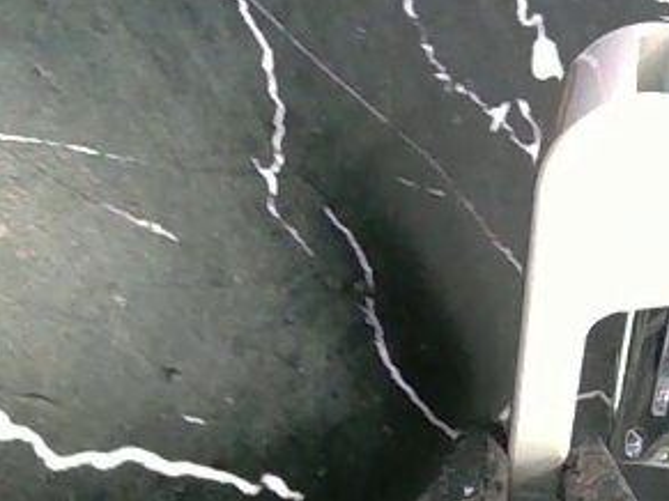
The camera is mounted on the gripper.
How far from pixel <458, 210> is pixel <371, 446>?
(1) 3.7 cm
(2) 5.5 cm
1
Work out whether pixel <458, 210> or pixel <150, 162> is the more distant one.
(1) pixel <458, 210>
(2) pixel <150, 162>
1
Of pixel <456, 359> and pixel <97, 113>, which sits deeper in the scene?
(1) pixel <456, 359>
(2) pixel <97, 113>
1
